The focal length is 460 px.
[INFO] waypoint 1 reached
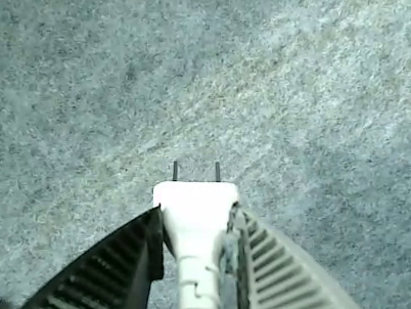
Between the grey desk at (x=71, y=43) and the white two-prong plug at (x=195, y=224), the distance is 11.2cm.
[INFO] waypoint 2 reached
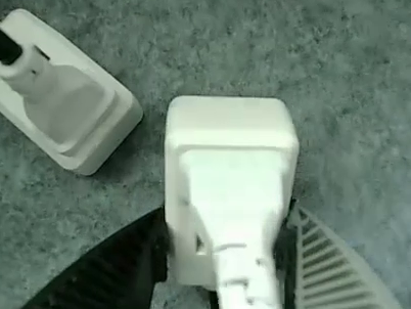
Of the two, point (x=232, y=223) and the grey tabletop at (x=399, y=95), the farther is the grey tabletop at (x=399, y=95).
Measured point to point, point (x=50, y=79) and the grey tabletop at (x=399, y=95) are 10.3cm apart.
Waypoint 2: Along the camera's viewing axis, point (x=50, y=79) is 10.9cm out.
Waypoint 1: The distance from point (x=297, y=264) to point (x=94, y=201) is 13.7cm.
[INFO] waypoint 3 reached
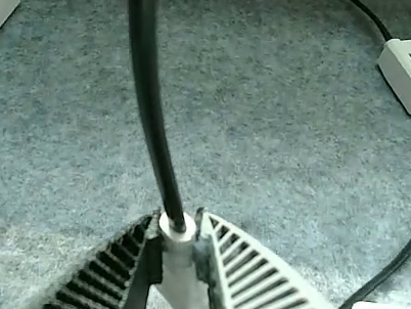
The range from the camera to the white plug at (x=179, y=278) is 12.5cm.
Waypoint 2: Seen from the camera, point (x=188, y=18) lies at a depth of 15.4cm.
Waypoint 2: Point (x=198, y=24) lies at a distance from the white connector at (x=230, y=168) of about 6.3cm.
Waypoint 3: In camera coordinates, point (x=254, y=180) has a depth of 24.4cm.
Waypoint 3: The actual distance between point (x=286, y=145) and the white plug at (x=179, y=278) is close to 15.0cm.
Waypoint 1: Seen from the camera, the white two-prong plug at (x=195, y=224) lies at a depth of 12.6cm.
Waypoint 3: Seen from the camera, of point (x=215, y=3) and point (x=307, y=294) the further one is point (x=215, y=3).
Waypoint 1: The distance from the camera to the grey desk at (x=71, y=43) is 19.8cm.
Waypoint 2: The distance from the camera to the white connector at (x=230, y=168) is 11.1cm.
